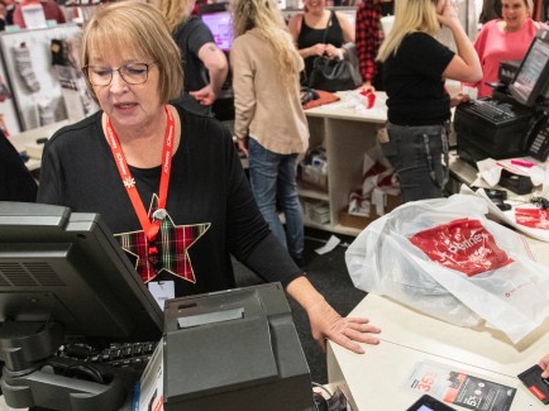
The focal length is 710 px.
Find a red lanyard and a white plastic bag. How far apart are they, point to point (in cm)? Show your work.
Red lanyard: pixel (132, 182), depth ≈ 127.5 cm
White plastic bag: pixel (459, 266), depth ≈ 148.3 cm
Difference across the image ≈ 65.6 cm
Depth difference = 148.3 − 127.5 = 20.8 cm
Total distance = √(difference across the image² + depth difference²) = √(65.6² + 20.8²) = 68.8 cm
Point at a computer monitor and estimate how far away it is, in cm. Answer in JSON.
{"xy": [12, 288], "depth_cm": 82.0}
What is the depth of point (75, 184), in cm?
128.2
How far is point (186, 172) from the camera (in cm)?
131.7
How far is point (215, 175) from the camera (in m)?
1.339
